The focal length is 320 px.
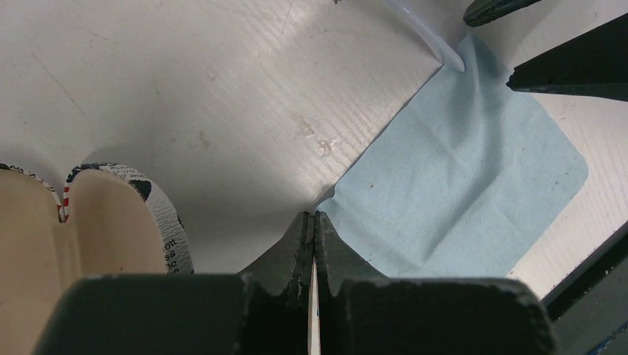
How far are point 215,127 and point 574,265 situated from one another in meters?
0.245

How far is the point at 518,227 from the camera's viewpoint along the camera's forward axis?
0.191m

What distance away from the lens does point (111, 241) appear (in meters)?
0.119

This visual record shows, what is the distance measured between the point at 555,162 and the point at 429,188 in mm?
83

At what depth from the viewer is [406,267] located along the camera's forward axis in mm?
178

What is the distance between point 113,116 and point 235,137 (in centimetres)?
4.5

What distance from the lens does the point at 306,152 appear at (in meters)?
0.144

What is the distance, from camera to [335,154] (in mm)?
147

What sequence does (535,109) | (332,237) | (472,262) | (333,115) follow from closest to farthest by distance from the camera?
(332,237) < (333,115) < (535,109) < (472,262)

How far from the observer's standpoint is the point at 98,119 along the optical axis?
119 millimetres

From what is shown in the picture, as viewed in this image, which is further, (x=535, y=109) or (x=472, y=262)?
(x=472, y=262)

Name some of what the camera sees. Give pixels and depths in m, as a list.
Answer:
- open case [118,222]: 0.108 m

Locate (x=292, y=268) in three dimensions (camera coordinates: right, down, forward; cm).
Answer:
(-0.7, 2.2, 8.1)

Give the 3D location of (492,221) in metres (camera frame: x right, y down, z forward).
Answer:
(0.100, 0.023, 0.184)

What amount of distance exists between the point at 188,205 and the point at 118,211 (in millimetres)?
35

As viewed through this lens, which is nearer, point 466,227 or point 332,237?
point 332,237

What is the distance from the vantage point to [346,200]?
6.12 inches

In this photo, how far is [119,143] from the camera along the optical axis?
12.3 centimetres
